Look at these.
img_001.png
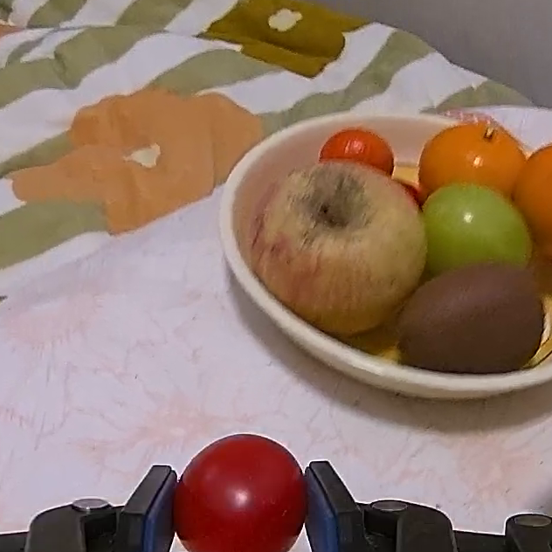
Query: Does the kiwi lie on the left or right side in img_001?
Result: right
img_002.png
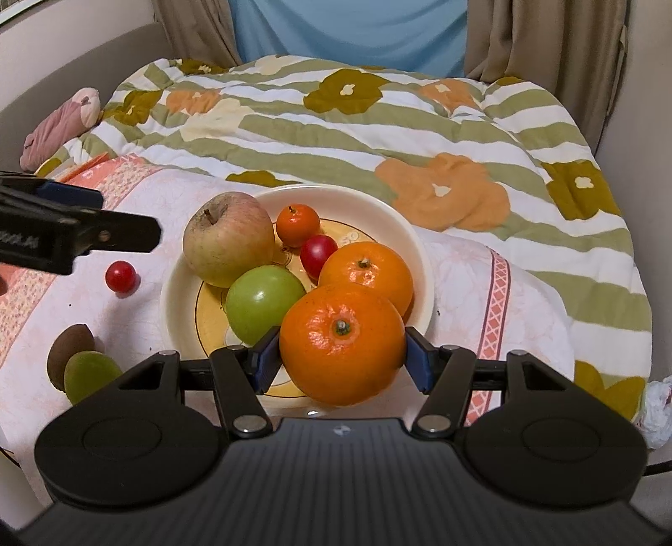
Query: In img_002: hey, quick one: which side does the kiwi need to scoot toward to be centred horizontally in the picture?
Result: right
